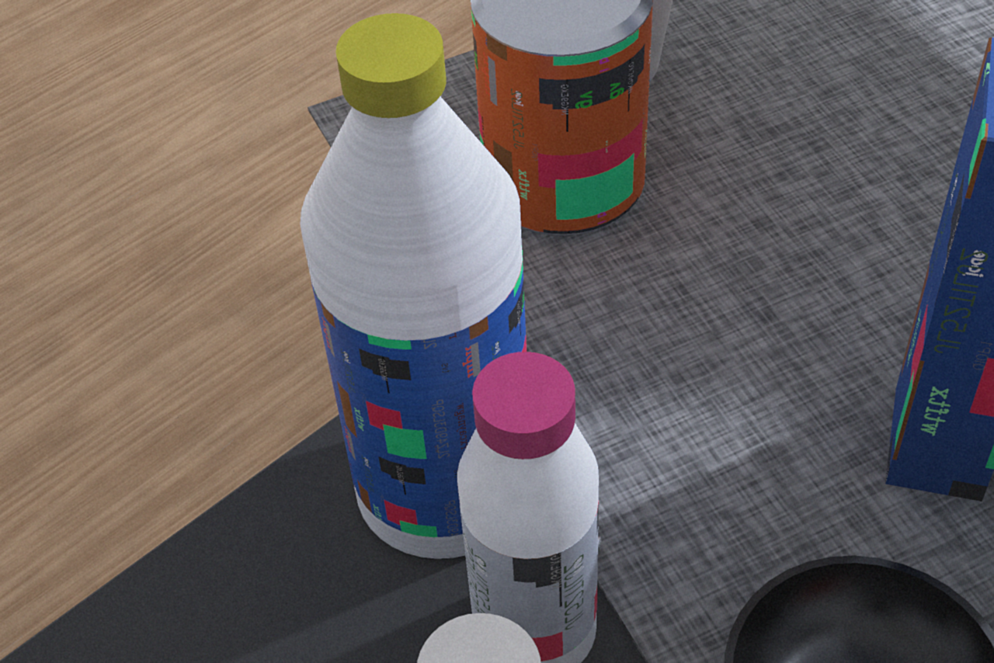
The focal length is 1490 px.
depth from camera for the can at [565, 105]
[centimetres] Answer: 59.9
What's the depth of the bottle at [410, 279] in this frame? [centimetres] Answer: 44.1
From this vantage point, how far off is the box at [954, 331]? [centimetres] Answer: 49.7
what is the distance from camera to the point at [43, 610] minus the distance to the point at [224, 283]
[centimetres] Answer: -23.5
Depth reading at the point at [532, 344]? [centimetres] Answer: 62.3
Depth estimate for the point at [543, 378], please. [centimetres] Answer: 43.7
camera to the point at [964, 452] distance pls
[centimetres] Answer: 54.4
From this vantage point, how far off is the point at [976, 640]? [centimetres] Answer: 50.8
